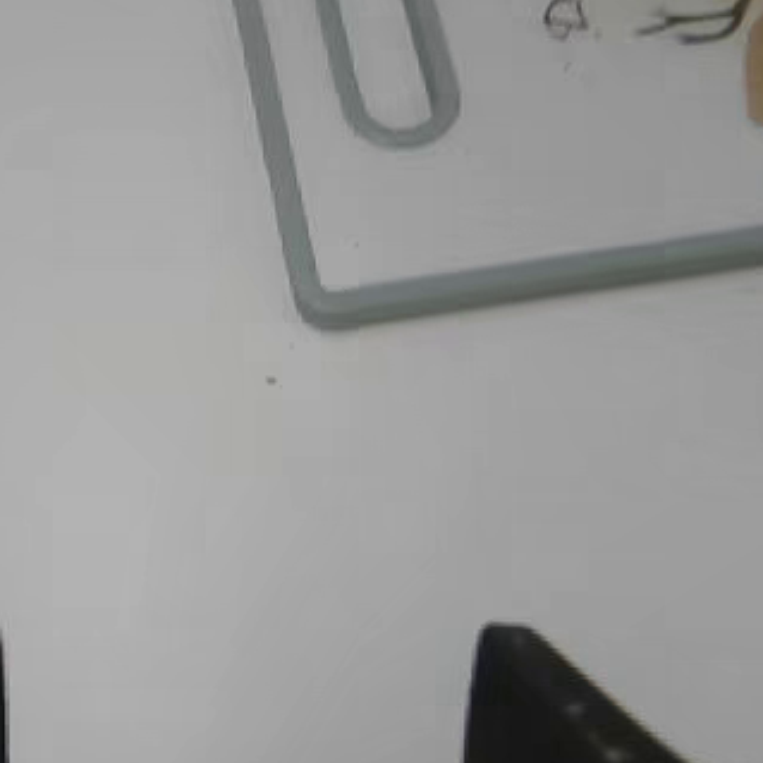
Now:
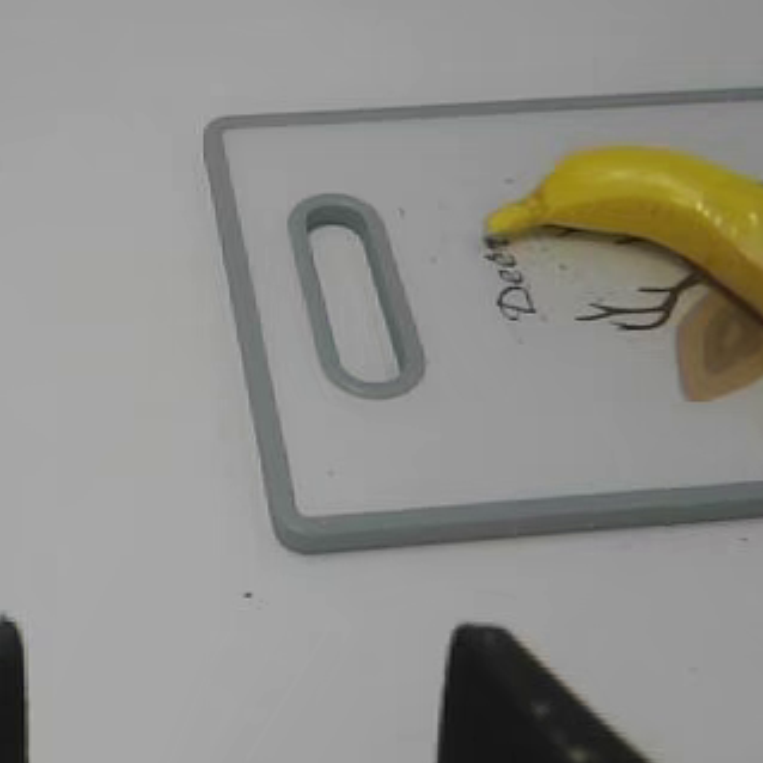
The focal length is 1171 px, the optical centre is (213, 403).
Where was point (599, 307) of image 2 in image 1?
[660, 16]
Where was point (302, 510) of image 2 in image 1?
[325, 285]
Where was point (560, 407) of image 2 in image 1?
[612, 142]
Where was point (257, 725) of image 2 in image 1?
[285, 515]
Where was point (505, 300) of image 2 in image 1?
[553, 14]
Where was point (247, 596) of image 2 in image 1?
[270, 379]
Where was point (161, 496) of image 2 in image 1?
[173, 273]
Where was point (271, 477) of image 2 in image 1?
[291, 246]
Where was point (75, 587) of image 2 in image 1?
[88, 379]
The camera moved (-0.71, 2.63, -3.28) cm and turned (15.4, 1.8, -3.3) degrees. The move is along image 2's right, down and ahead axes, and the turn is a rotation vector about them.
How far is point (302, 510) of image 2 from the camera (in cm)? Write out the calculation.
In image 1: (325, 285)
Lens distortion: small
Corrected for the turn = (325, 285) rotated by (-15.4, -1.8, 3.3) degrees = (286, 607)
Shift in y = 607 - 510 = 97 px
Pixels from centre = 607 - 403 = 204 px
Depth = (focal length * move down - pixels from centre * move ahead) / shift = (1171 * 2.63 - 204 * (-3.28)) / 97 = (3079.73 - (-669.12)) / 97 = 3748.85 / 97 = 38.6 cm
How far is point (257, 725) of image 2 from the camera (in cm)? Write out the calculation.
In image 1: (285, 515)
Lens distortion: small
Corrected for the turn = (285, 515) rotated by (-15.4, -1.8, 3.3) degrees = (235, 852)
Shift in y = 852 - 725 = 127 px
Pixels from centre = 852 - 403 = 449 px
Depth = (focal length * move down - pixels from centre * move ahead) / shift = (1171 * 2.63 - 449 * (-3.28)) / 127 = (3079.73 - (-1472.72)) / 127 = 4552.45 / 127 = 35.8 cm
